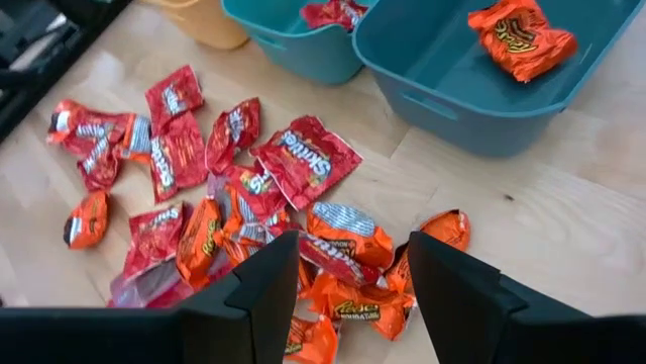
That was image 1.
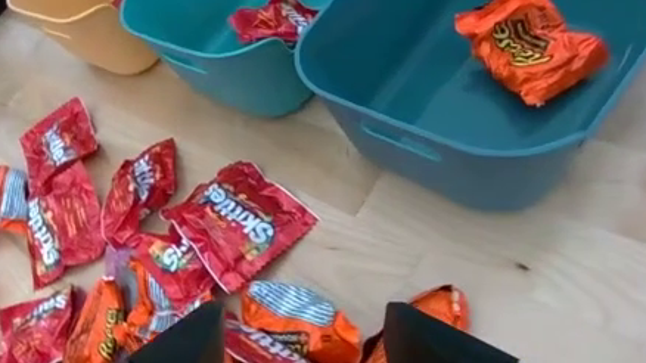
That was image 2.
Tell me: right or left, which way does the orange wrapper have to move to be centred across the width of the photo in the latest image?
left

